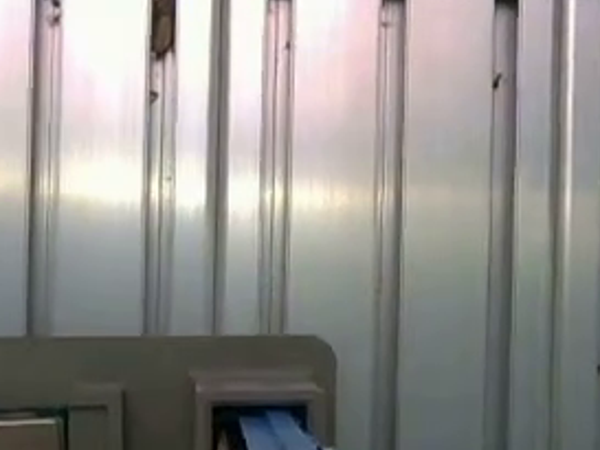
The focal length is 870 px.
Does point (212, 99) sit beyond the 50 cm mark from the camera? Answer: nope
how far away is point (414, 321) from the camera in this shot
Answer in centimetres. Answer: Depth: 30.6 cm.
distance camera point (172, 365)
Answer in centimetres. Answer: Looks like 28.6 cm.
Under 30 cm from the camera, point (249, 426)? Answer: yep
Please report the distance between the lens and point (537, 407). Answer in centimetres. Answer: I'd say 30.8 cm.
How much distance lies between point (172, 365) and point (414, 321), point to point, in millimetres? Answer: 85 mm
